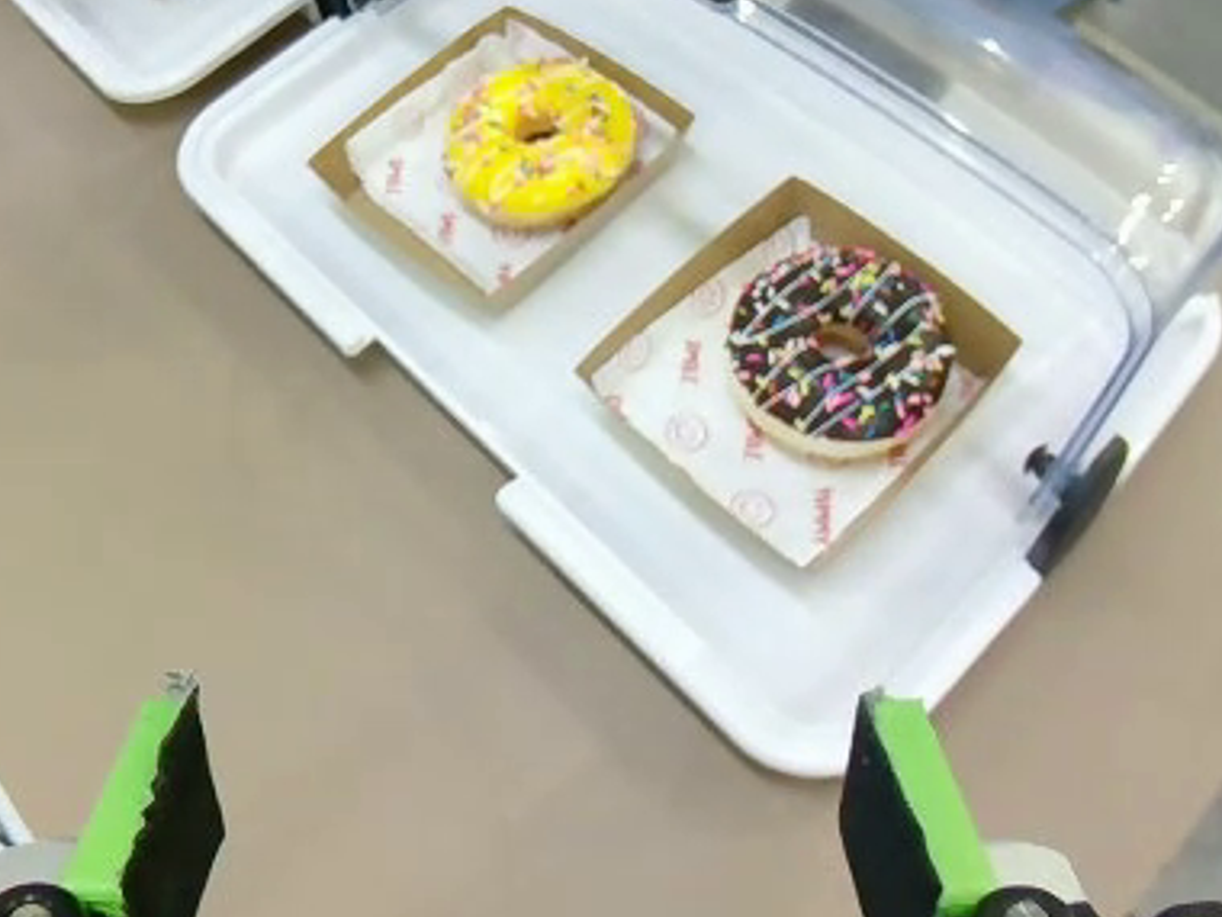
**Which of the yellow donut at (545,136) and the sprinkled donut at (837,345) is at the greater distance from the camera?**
the yellow donut

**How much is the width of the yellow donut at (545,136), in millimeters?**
90 mm

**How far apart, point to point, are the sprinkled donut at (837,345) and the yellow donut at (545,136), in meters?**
0.181 m

